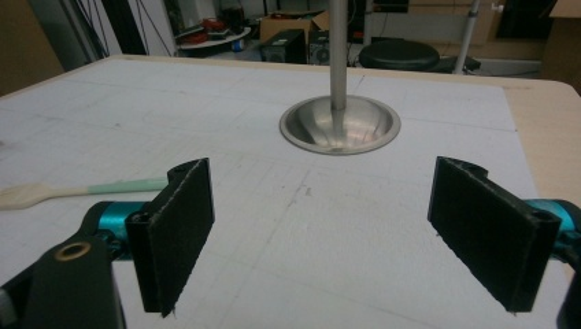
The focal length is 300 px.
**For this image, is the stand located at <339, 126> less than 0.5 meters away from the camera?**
Yes.

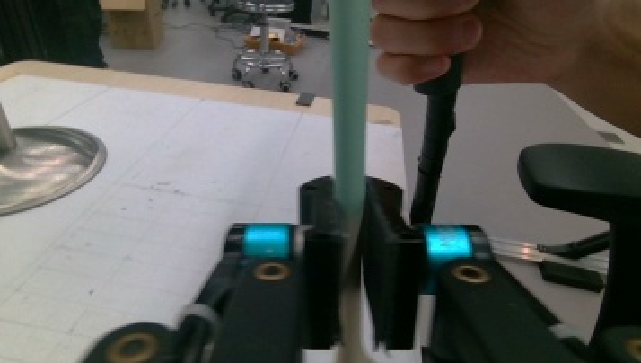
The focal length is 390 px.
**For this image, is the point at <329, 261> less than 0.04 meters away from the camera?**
No.

